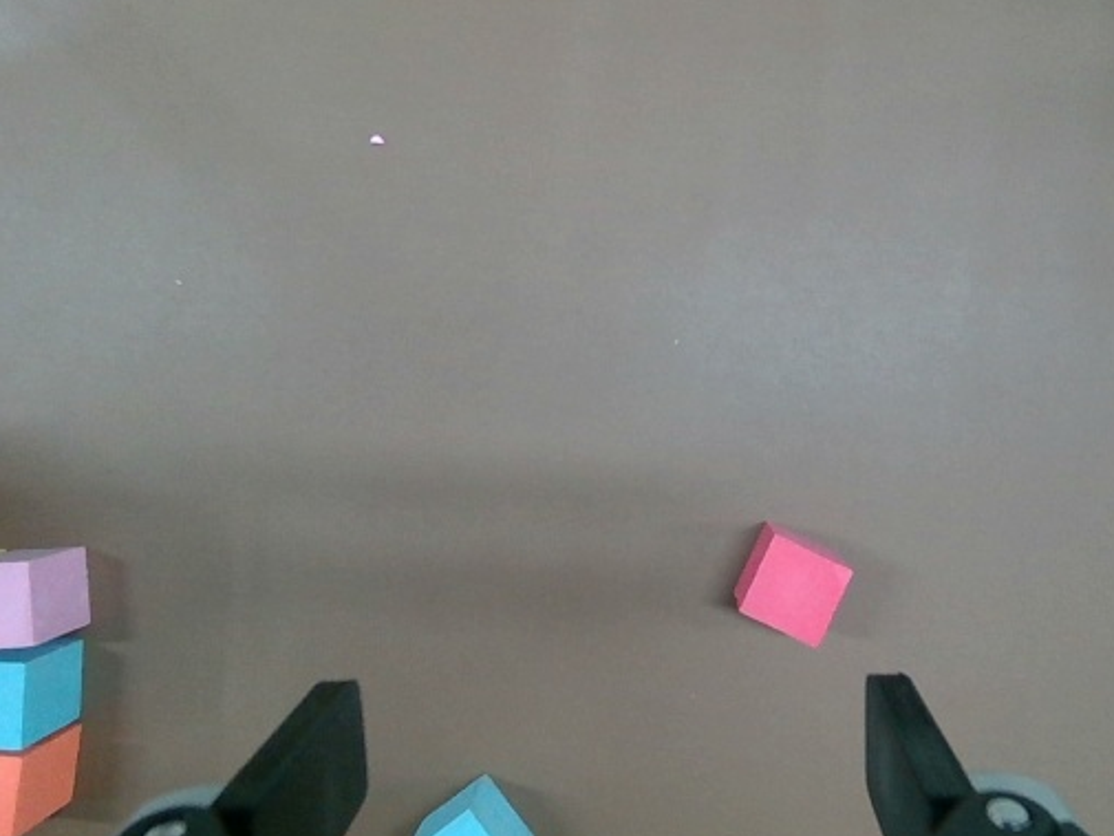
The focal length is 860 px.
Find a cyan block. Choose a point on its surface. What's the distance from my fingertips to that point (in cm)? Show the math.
Where the fingertips would meet: pixel (617, 687), depth ≈ 16.4 cm
Cyan block: pixel (18, 691), depth ≈ 58.2 cm
Ahead = object depth - fingertip depth = 58.2 - 16.4 = 41.8 cm
Right of the fingertips ≈ -44.0 cm
Down from the fingertips ≈ 15.7 cm
Straight-line distance = √(ahead² + right² + down²) = √(41.8² + (-44.0)² + 15.7²) = 62.7 cm
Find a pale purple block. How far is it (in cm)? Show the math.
Pixel: (29, 594)
Edge pixels: (22, 550), (27, 647)
Apparent size = √((27 - 22)² + (647 - 550)²) = 97 px
Real size ≈ 6.8 cm
Depth = focal length × real size / apparent size = 860 × 6.8 / 97 = 60.3 cm
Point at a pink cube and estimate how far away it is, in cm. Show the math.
Pixel: (793, 583)
Edge pixels: (749, 565), (837, 606)
Apparent size = √((837 - 749)² + (606 - 565)²) = 97 px
Real size ≈ 6.5 cm
Depth = focal length × real size / apparent size = 860 × 6.5 / 97 = 57.6 cm
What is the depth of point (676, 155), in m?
0.643
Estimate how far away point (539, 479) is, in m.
0.641
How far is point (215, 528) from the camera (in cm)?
64.6
